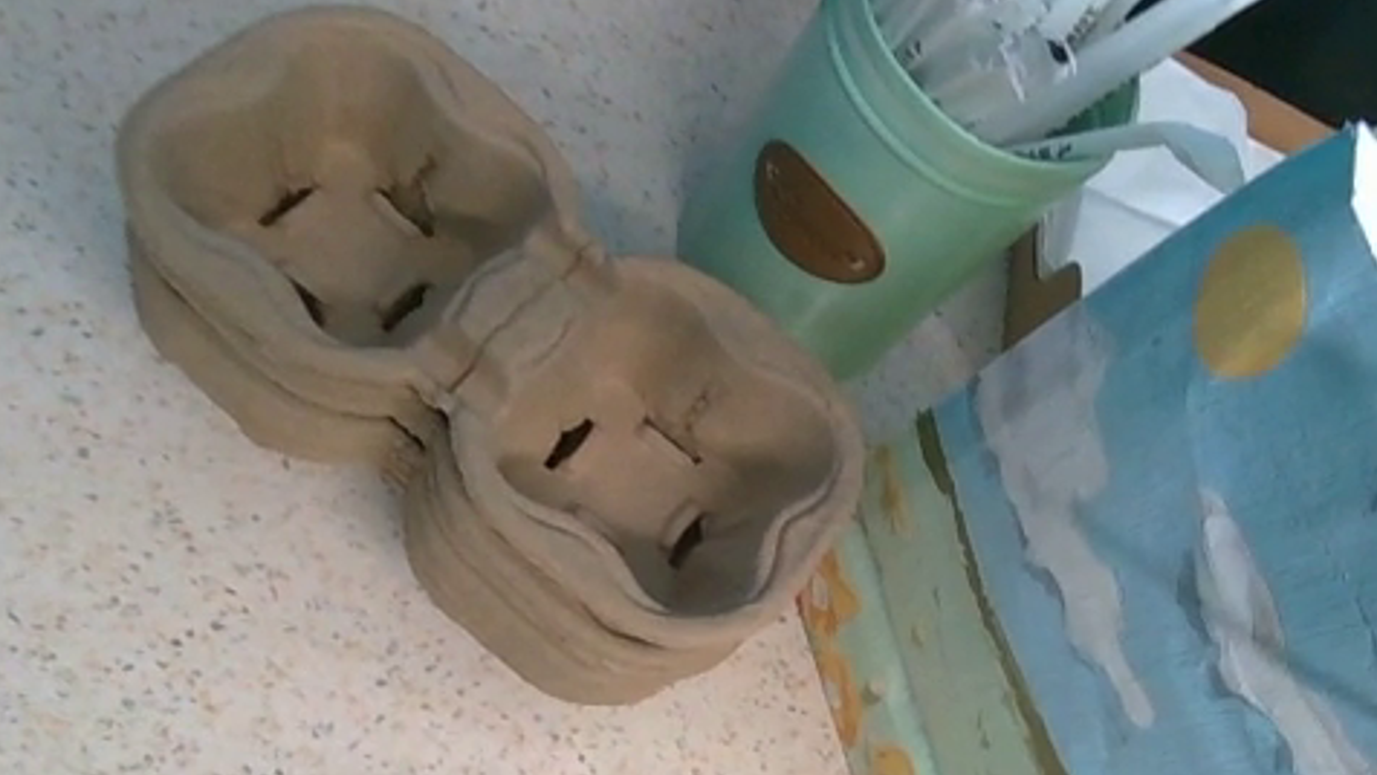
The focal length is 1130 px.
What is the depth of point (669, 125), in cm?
48.5
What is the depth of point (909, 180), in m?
0.347
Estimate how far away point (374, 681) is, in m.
0.362
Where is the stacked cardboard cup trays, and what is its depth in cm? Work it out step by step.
Pixel: (493, 360)
Edges: (160, 83), (779, 614)
Span in pixels = √((779 − 160)² + (614 − 83)²) = 816 px
Actual span ≈ 21.2 cm
Depth = focal length × actual span / span in pixels = 1130 × 21.2 / 816 = 29.4 cm
